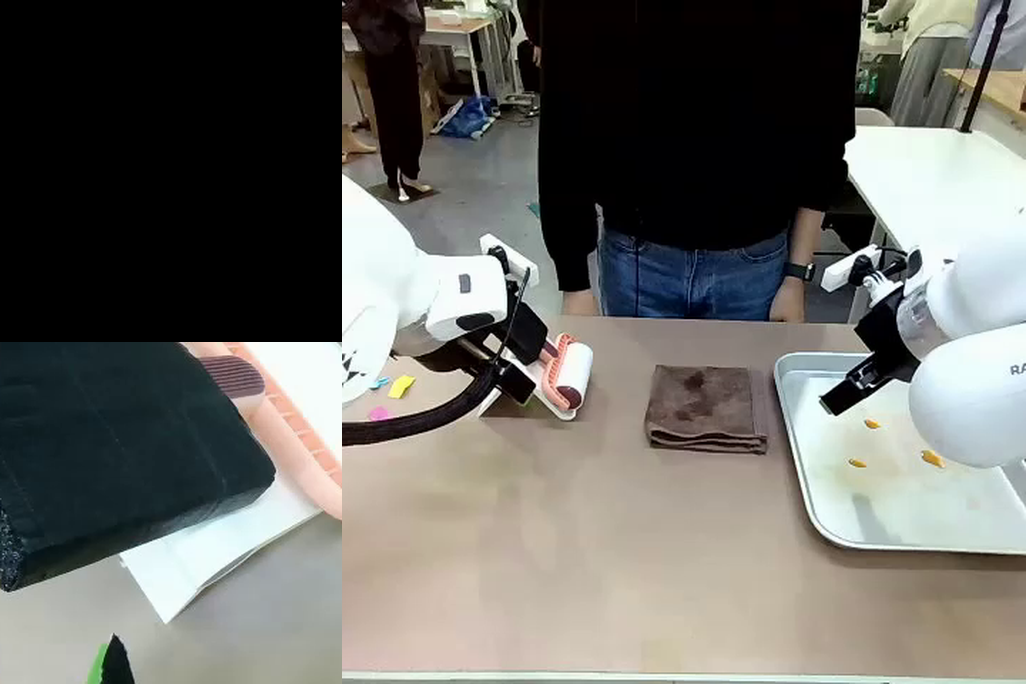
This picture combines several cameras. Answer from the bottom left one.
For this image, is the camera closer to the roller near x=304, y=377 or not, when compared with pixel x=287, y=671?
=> yes
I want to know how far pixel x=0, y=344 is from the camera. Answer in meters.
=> around 0.122 m
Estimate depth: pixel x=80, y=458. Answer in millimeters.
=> around 114 mm
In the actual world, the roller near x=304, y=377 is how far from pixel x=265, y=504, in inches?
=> around 2.2 in
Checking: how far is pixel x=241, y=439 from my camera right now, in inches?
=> around 5.7 in
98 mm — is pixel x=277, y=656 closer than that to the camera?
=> no
